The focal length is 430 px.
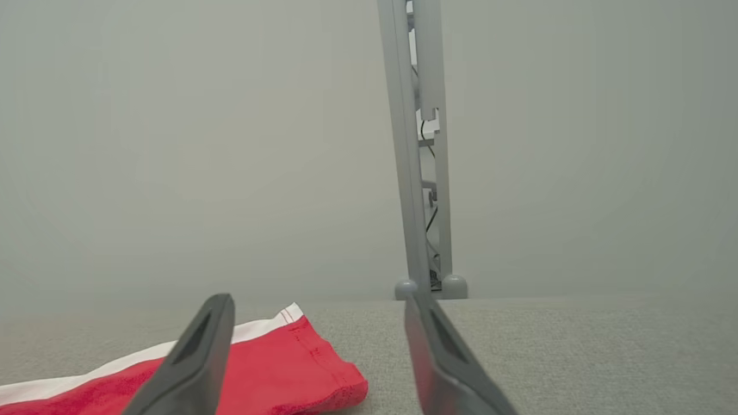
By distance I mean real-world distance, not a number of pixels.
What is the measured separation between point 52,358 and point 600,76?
70.2cm

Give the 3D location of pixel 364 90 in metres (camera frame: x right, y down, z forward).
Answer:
(-0.008, -0.159, 0.619)

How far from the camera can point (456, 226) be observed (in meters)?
0.672

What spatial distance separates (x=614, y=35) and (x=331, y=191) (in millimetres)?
401

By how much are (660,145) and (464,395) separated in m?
0.638

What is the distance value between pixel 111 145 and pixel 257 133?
25.6 cm

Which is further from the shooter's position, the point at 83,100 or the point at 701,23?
the point at 83,100

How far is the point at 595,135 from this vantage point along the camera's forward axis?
0.603m

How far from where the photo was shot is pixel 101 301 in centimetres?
77.4

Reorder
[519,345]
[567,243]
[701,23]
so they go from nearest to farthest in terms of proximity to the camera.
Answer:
[519,345] → [701,23] → [567,243]

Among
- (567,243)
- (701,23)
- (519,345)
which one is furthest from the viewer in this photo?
(567,243)

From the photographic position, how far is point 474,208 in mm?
660

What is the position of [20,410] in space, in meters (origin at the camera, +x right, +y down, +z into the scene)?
(-0.239, 0.137, 0.245)

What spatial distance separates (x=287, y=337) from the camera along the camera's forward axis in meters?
0.339

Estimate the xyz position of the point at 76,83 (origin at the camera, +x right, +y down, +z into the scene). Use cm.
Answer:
(-46.3, -20.0, 64.7)

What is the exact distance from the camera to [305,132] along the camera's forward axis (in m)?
0.642

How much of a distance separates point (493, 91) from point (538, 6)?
4.11 inches

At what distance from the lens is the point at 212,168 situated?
26.40 inches

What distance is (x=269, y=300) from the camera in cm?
72.7

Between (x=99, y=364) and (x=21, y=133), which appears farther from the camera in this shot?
(x=21, y=133)

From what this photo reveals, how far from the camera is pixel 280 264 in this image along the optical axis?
711 millimetres

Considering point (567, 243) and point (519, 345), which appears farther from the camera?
point (567, 243)

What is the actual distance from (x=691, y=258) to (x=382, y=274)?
1.412ft
